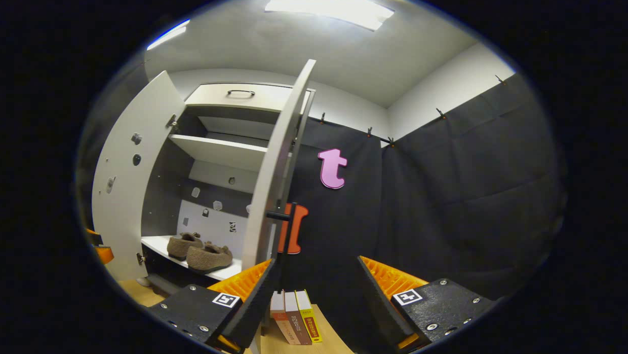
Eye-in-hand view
Which sits in front relative to the camera, pixel column 264, row 177 or pixel column 388, row 276?
Answer: pixel column 388, row 276
Which sits in front relative to the camera, pixel column 315, row 295 or pixel column 379, row 253?
Answer: pixel column 315, row 295
Which sits in front relative to the camera, pixel column 316, row 101 or pixel column 323, row 167?
Answer: pixel column 323, row 167
Give an estimate of the distance between pixel column 379, row 253 and pixel column 390, row 202. No need to be exact.
Answer: 14in
dist pixel column 323, row 167 to pixel column 388, row 276? No need to be exact.
Answer: 34in
Depth of pixel column 390, row 202 from the viewer? No need to be exact.
Answer: 35in
